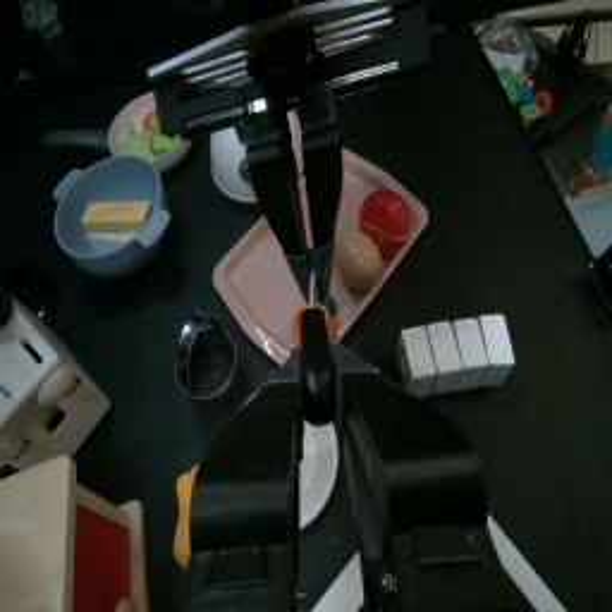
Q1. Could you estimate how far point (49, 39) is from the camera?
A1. Approx. 26.8 inches

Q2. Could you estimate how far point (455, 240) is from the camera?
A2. Approx. 16.9 inches

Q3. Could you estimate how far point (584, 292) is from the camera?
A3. Approx. 15.4 inches

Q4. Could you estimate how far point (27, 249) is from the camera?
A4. Approx. 18.4 inches

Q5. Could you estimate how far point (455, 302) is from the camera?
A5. Approx. 15.5 inches

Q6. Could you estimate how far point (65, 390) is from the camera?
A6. Approx. 11.2 inches

